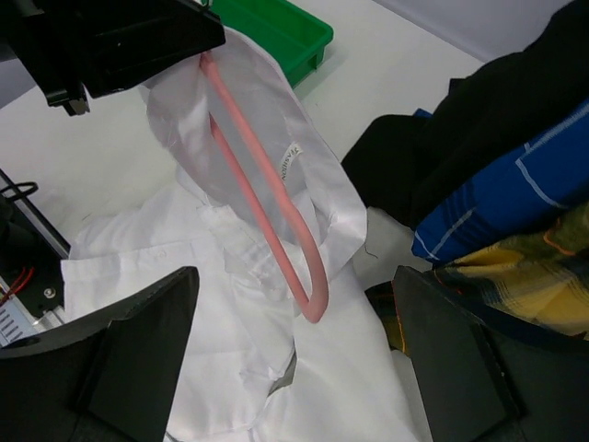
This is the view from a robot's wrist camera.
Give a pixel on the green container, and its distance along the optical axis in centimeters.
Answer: <277, 23>, 66.4 centimeters
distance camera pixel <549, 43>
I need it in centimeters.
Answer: 23.7 centimeters from the camera.
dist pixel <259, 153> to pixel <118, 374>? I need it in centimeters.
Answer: ~14.3 centimeters
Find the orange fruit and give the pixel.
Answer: The camera can't see the orange fruit from here.
